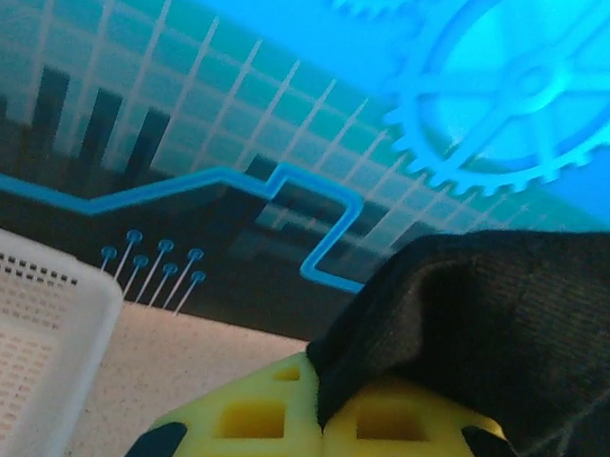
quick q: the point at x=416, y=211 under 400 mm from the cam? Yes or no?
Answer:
No.
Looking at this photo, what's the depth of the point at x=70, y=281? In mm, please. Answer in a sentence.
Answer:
The point at x=70, y=281 sits 473 mm from the camera.
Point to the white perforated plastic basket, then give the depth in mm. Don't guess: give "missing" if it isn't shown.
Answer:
x=25, y=331, 493 mm
